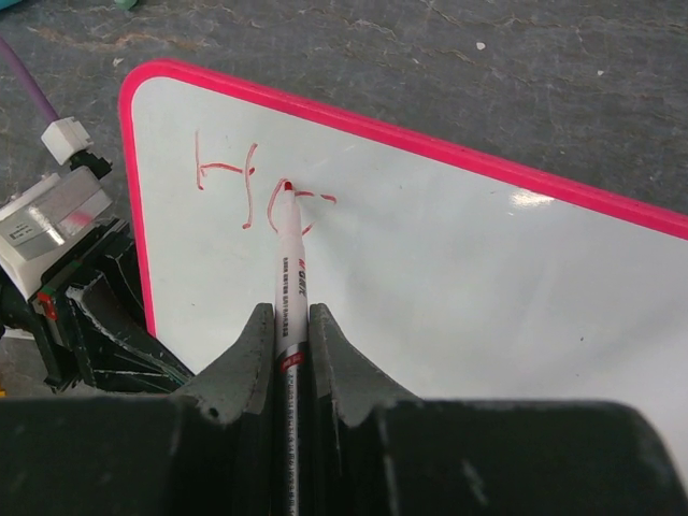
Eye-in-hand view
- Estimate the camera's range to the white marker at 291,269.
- approximately 0.136 meters
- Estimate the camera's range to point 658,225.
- approximately 0.153 meters
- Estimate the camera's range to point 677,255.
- approximately 0.159 meters
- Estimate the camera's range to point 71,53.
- approximately 0.415 meters
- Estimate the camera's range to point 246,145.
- approximately 0.178 meters
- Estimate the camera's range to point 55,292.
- approximately 0.232 meters
